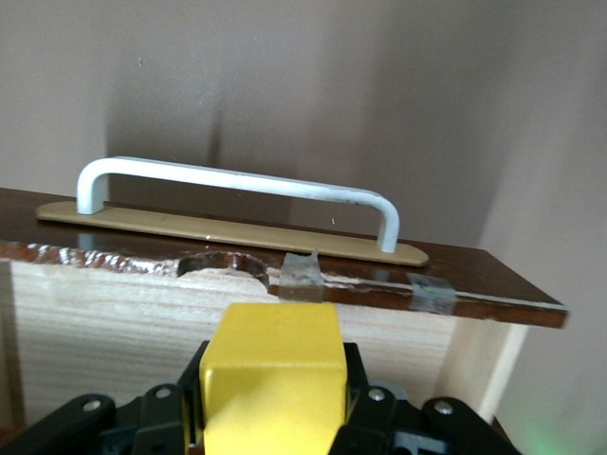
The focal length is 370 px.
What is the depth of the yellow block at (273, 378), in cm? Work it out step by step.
Physical size: about 5.2 cm
Endpoints: (199, 378), (347, 378)
Size in the image = 347 - 199 = 148 px
Depth = focal length * physical size / size in the image = 370 * 5.2 / 148 = 13.0 cm
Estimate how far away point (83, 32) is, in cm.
29.5
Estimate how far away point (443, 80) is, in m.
0.31
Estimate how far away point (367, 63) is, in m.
0.31
